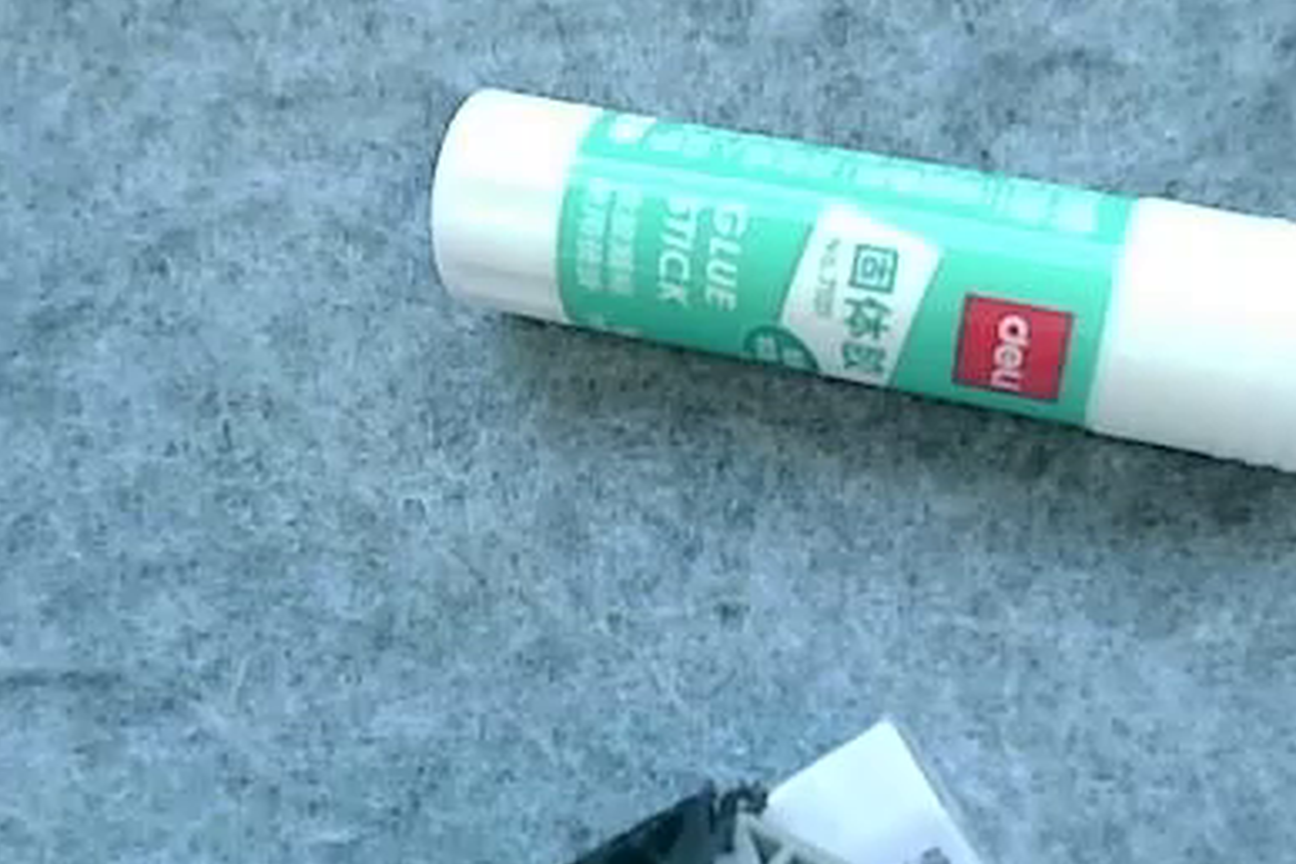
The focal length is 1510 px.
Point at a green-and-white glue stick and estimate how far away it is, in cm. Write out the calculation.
Pixel: (1133, 319)
Edge pixels: (893, 386), (930, 165)
Apparent size = sqrt((930 - 893)^2 + (386 - 165)^2) = 224 px
Physical size: about 1.9 cm
Distance = focal length * physical size / apparent size = 1510 * 1.9 / 224 = 12.8 cm
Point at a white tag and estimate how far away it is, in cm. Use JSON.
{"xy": [865, 798], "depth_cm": 13.9}
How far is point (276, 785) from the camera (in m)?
0.15
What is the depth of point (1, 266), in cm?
15.5
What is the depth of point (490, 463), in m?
0.15
